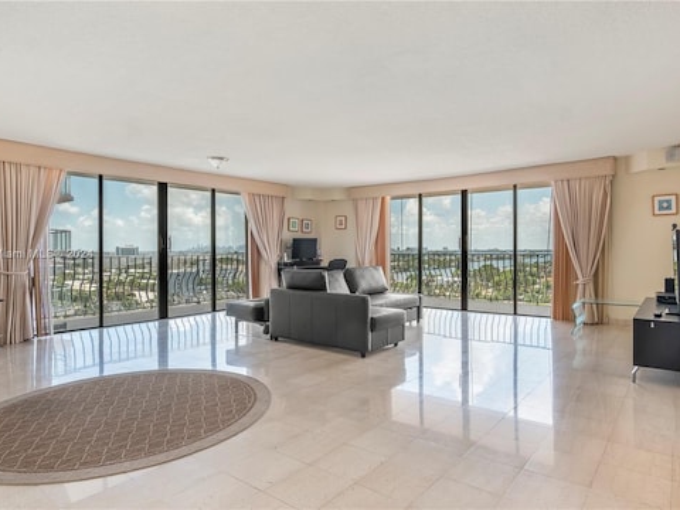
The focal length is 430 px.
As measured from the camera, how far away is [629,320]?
602cm

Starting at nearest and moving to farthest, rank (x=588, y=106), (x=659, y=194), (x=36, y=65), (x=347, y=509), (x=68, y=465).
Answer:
(x=347, y=509) < (x=68, y=465) < (x=36, y=65) < (x=588, y=106) < (x=659, y=194)

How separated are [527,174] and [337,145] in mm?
3253

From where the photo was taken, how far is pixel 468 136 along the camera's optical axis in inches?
190

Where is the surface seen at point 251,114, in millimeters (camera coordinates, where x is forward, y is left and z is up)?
(4145, 831, 1339)

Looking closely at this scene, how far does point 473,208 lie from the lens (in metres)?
7.69

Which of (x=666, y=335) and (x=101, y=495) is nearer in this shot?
(x=101, y=495)

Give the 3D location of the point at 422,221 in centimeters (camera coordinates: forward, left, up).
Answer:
(840, -165, 66)

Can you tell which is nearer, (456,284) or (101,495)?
(101,495)

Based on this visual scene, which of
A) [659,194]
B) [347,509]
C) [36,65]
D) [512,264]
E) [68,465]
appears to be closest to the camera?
[347,509]

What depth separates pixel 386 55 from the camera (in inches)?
112

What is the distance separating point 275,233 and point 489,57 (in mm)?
6370

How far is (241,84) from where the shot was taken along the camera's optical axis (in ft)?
11.2

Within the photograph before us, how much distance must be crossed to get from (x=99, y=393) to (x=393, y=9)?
11.5ft

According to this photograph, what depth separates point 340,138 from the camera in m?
4.99

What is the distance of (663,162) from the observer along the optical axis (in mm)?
5364

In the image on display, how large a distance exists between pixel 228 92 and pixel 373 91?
3.90ft

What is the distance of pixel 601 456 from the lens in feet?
7.59

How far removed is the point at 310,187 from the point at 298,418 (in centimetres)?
673

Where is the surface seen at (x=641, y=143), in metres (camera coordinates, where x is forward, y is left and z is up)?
(5.11, -3.73, 1.38)

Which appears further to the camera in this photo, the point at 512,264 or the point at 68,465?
the point at 512,264

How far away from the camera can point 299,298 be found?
5183 mm

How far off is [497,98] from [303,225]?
6.27 m
